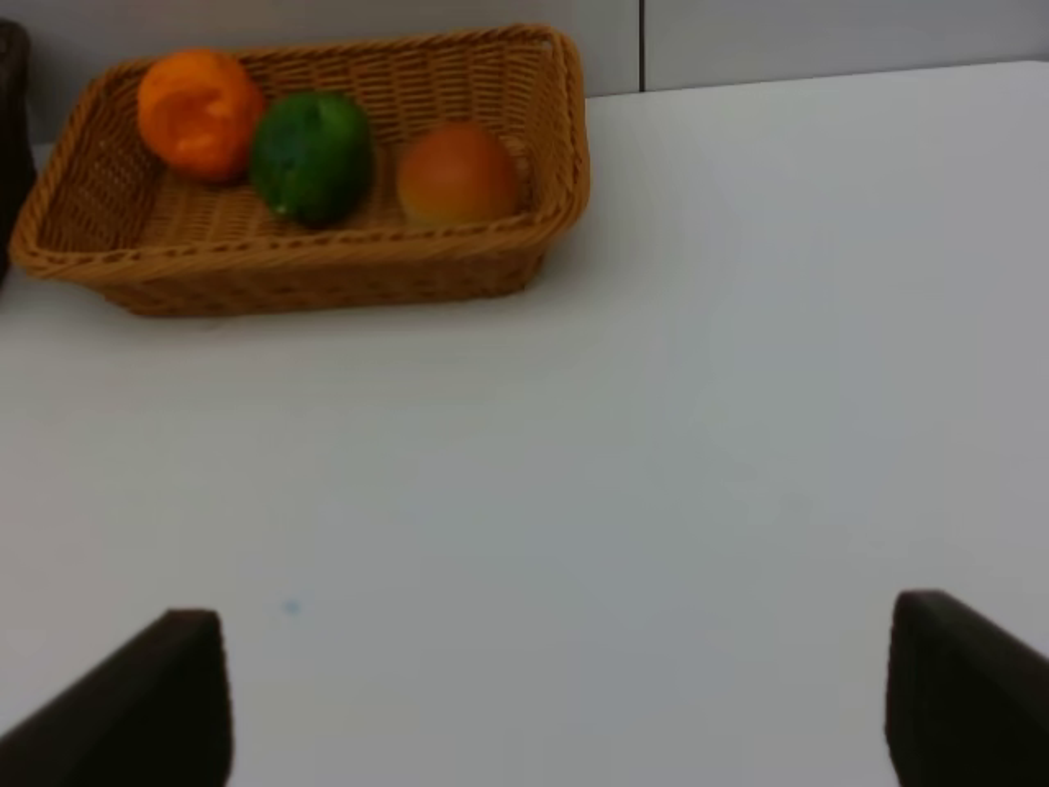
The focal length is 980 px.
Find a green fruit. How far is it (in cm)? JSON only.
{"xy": [312, 148], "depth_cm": 53.7}
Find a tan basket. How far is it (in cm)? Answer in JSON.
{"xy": [115, 225], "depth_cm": 57.2}
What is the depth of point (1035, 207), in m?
0.535
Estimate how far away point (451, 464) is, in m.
0.466
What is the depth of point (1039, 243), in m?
0.517
